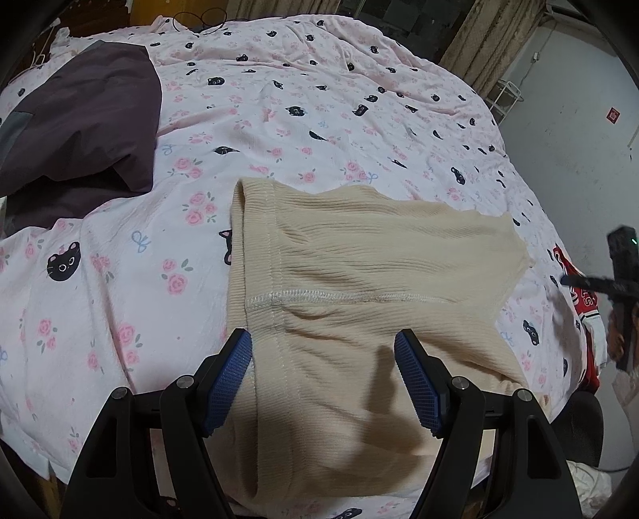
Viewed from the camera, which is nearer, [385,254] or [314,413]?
[314,413]

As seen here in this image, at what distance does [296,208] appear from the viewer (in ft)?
0.525

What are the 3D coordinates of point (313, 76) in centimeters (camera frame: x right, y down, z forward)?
(-1.7, -47.7, 46.8)

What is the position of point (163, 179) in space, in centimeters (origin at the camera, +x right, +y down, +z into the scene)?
(-12.5, -7.2, 15.7)

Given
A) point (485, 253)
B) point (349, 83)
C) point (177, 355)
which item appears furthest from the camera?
point (349, 83)

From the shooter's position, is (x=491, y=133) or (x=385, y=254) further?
(x=491, y=133)

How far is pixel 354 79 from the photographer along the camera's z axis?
0.538m

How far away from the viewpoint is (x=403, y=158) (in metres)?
0.320

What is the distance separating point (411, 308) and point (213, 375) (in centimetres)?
11.4

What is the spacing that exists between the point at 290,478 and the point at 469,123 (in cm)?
97.1

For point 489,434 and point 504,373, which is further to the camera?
point 504,373

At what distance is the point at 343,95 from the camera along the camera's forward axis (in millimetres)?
414

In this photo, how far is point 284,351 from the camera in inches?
4.47

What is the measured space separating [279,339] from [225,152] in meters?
0.173

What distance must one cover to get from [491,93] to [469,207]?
6.807 feet

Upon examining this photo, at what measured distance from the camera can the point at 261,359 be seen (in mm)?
108

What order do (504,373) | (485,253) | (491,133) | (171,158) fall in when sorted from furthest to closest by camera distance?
1. (491,133)
2. (485,253)
3. (171,158)
4. (504,373)

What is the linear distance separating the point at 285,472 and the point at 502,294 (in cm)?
24.2

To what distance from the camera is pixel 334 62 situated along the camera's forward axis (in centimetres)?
54.5

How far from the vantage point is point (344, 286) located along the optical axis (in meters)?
0.137

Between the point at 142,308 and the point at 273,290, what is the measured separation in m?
0.073

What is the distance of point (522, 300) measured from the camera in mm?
218

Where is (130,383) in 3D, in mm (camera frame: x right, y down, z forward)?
(-91, 55, 82)
